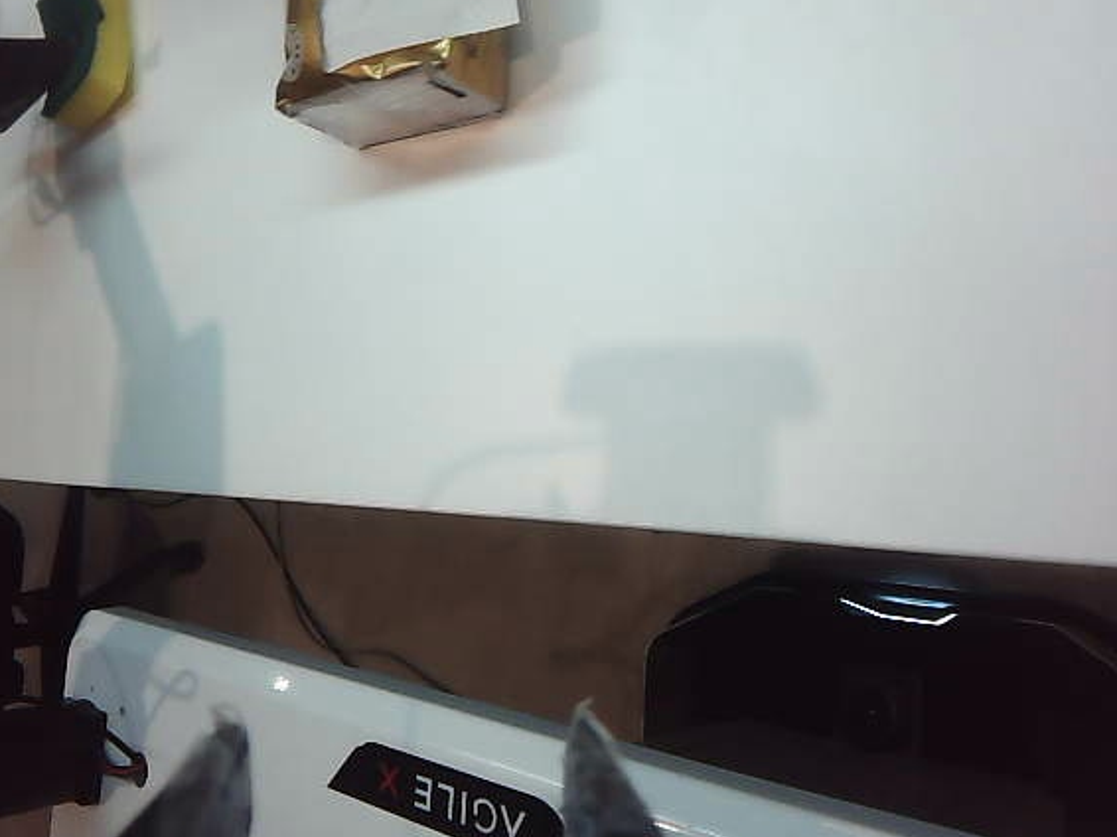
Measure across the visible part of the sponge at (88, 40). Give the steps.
Actual size ≈ 5.0 cm
Opposite edges: (58, 42), (131, 38)
Size in pixels = √((131 − 58)² + (42 − 38)²) = 73 px
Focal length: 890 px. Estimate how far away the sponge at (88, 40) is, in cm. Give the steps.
Distance from the camera = focal length × actual size / size in pixels = 890 × 5.0 / 73 = 61.0 cm
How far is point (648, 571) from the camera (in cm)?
127.0
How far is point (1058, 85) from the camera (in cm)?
26.0
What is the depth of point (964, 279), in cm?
27.3
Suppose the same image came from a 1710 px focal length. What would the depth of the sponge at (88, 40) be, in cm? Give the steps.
Distance from the camera = focal length × actual size / size in pixels = 1710 × 5.0 / 73 = 117.1 cm
